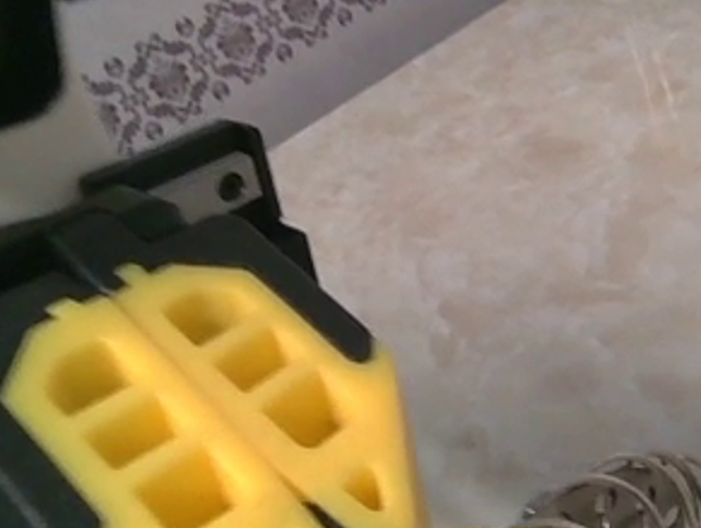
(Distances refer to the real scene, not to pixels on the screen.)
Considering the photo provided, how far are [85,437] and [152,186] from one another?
0.065 m

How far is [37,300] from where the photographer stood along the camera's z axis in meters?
0.149

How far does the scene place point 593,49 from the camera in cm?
65.6

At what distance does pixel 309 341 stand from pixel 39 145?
61 mm

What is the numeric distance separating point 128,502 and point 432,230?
0.451 meters

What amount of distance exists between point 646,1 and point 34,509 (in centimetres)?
66.2

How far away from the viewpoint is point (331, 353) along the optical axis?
0.138 meters

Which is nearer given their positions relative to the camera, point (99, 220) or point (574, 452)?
point (99, 220)

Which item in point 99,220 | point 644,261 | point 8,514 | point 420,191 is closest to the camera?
point 8,514

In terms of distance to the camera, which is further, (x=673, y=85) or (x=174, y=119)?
(x=174, y=119)

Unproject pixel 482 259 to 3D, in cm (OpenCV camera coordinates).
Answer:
(7.4, -0.3, 52.0)

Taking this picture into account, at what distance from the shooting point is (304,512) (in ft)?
0.392

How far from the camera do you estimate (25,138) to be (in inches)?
6.46

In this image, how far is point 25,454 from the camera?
125mm

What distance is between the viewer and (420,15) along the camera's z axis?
32.10 inches

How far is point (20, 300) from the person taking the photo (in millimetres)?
150

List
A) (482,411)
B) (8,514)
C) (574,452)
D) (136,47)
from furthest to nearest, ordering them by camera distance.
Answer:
(136,47) > (482,411) > (574,452) > (8,514)

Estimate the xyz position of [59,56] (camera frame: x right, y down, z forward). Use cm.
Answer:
(-4.3, -3.1, 14.8)

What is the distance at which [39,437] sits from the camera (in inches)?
4.98

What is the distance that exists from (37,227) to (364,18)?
0.665 meters

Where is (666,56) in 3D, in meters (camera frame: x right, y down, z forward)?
(0.211, -0.139, 0.609)

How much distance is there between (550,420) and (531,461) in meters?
0.023

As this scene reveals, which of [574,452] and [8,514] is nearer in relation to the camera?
[8,514]
